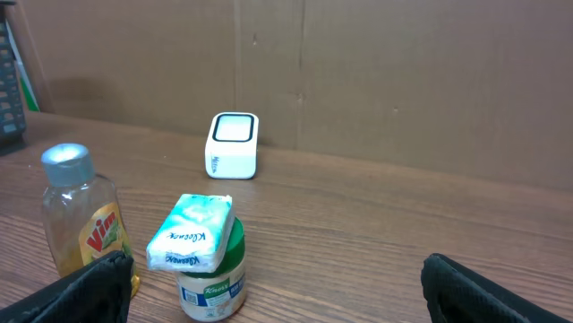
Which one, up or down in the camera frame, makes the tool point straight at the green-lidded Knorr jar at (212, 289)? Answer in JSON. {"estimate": "down"}
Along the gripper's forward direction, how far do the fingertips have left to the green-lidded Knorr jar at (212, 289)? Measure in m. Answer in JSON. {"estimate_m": 0.108}
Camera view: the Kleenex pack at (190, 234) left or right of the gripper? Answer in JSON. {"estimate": "left"}
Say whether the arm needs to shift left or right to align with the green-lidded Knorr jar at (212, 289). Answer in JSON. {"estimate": "left"}
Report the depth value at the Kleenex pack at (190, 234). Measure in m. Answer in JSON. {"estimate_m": 0.219}
